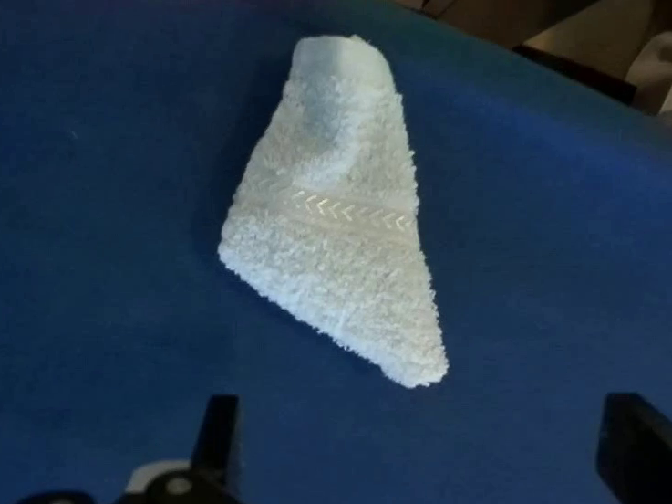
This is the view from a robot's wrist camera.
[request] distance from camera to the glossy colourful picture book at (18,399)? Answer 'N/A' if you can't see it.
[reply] N/A
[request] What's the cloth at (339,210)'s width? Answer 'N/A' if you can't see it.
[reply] 9.5 centimeters.
